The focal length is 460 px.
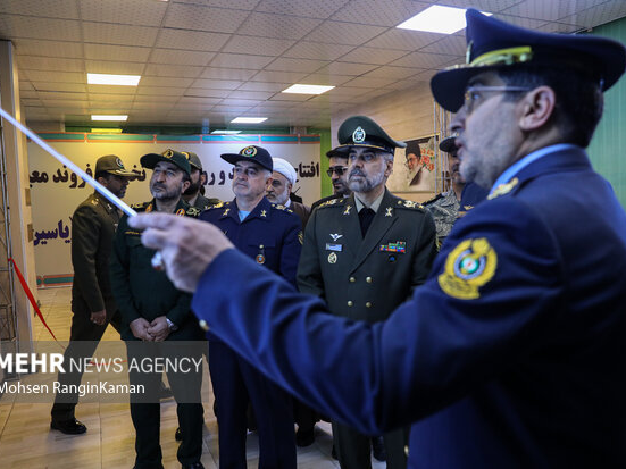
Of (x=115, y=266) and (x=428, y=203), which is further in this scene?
(x=428, y=203)

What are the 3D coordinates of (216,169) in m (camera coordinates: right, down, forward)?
(-2.14, -1.44, 10.28)

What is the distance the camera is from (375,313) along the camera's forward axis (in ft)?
6.67

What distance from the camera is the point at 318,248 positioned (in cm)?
225

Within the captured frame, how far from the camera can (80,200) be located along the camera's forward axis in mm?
9102

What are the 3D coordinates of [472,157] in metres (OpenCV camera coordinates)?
(0.27, -0.13, 0.78)

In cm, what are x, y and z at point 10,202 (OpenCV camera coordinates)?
(-266, -28, 407)

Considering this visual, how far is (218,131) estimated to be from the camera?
11.3 meters

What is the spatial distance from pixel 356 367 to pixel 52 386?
399cm

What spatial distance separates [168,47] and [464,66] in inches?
188

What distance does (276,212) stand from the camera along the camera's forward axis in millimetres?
2580

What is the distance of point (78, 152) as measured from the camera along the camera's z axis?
896cm

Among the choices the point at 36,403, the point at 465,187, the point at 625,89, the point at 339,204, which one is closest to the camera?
the point at 339,204

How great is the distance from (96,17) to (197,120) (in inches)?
233

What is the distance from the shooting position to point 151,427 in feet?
7.76

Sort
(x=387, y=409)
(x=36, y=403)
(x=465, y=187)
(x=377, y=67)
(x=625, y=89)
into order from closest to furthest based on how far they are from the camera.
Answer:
(x=387, y=409)
(x=465, y=187)
(x=36, y=403)
(x=625, y=89)
(x=377, y=67)

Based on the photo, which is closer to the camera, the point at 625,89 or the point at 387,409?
the point at 387,409

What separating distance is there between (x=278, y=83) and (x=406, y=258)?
5256 mm

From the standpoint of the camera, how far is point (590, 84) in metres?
0.71

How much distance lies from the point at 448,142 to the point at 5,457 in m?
3.44

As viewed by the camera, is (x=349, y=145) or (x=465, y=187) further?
(x=465, y=187)

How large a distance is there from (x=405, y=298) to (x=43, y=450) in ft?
7.68

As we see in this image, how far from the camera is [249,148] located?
8.90ft
